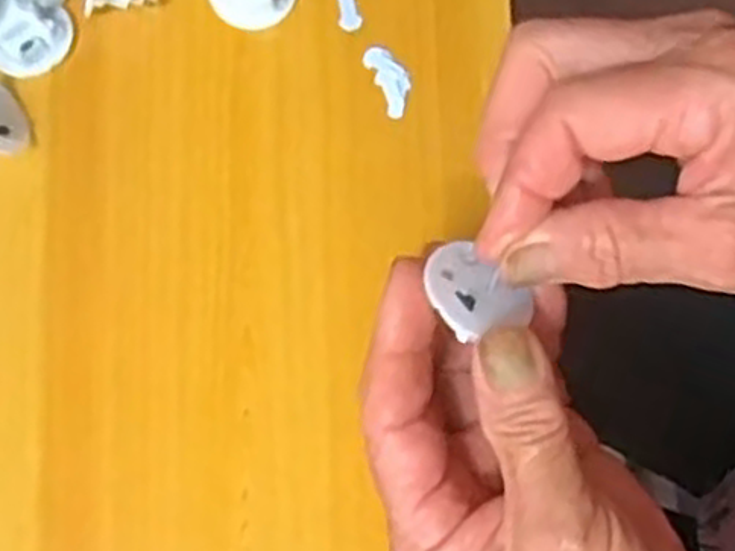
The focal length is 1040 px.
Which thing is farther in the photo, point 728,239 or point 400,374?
point 400,374

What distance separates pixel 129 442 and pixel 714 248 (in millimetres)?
213

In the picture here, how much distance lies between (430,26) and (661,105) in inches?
6.49

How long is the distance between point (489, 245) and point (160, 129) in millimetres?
166

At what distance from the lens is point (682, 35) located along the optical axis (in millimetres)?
267

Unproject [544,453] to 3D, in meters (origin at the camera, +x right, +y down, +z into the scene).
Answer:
(0.048, 0.048, 0.275)

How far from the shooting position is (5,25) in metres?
0.397

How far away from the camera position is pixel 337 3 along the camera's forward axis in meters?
0.408

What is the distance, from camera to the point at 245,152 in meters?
0.394

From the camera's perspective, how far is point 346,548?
13.96 inches

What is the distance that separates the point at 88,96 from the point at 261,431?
0.142 metres

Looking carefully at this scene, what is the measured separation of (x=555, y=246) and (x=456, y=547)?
0.290 ft

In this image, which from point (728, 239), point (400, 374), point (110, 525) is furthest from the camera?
point (110, 525)

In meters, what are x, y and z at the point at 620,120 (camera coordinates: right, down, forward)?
(0.064, -0.039, 0.261)

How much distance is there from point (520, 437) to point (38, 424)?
0.184 m

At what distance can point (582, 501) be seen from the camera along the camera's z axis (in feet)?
0.889

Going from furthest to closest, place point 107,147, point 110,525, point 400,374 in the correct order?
point 107,147, point 110,525, point 400,374

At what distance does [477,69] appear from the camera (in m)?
0.398

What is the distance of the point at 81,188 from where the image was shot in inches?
15.54

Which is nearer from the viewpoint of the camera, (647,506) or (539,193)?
(539,193)

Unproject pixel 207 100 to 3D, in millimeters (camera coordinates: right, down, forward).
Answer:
(-59, -65, 402)

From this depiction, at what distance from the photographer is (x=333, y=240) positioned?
381mm

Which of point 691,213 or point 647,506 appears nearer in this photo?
point 691,213
